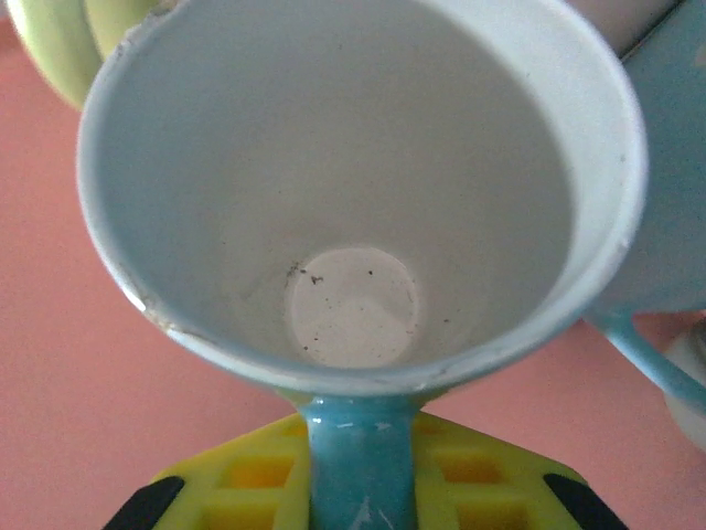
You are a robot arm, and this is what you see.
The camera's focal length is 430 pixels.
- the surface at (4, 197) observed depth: 15.3 cm.
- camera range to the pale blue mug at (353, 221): 13.2 cm.
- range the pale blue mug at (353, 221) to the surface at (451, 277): 3.5 cm.
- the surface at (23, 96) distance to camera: 16.5 cm.
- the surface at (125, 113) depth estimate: 6.5 cm.
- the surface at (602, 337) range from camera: 17.8 cm.
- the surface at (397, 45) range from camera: 8.7 cm.
